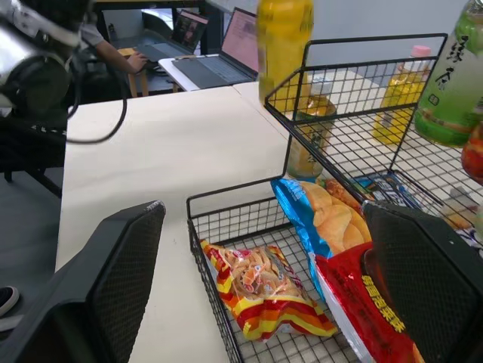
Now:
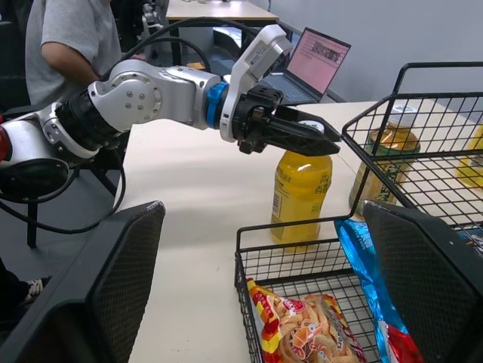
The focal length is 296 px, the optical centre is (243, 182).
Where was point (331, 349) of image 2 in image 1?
[274, 281]
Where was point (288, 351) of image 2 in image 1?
[239, 287]
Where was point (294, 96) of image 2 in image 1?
[231, 76]
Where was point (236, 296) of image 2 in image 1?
[193, 260]
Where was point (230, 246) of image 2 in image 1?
[183, 218]
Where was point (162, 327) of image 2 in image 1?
hidden
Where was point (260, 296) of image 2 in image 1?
[213, 252]
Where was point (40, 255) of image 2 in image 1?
out of view
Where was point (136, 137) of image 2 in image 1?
[75, 129]
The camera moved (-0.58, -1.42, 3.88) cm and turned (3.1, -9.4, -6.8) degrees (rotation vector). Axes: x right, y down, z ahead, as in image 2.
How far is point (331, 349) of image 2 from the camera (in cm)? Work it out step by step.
Same point in image 1: (274, 281)
Lens distortion: small
With the camera's turn undone = (274, 281) rotated by (-3.1, 9.4, 6.8) degrees = (312, 308)
Disparity in y = 308 - 349 = -41 px
Pixels from centre = 308 - 182 = 126 px
Depth = (focal length * move down - pixels from centre * move ahead) / disparity = (296 * (-1.42) - 126 * 3.88) / (-41) = (-420.32 - 488.88) / (-41) = -909.2 / (-41) = 22.2 cm
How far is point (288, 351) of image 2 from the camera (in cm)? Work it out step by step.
Same point in image 1: (239, 287)
Lens distortion: small
With the camera's turn undone = (239, 287) rotated by (-3.1, 9.4, 6.8) degrees = (274, 308)
Disparity in y = 308 - 351 = -43 px
Pixels from centre = 308 - 182 = 126 px
Depth = (focal length * move down - pixels from centre * move ahead) / disparity = (296 * (-1.42) - 126 * 3.88) / (-43) = (-420.32 - 488.88) / (-43) = -909.2 / (-43) = 21.1 cm
